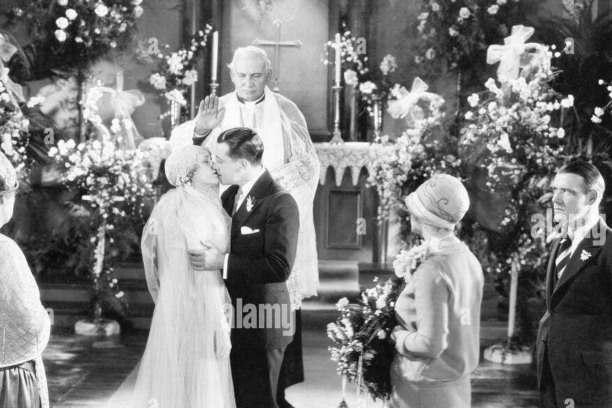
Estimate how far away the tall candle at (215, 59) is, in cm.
616.0
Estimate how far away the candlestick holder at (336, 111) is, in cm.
736.3
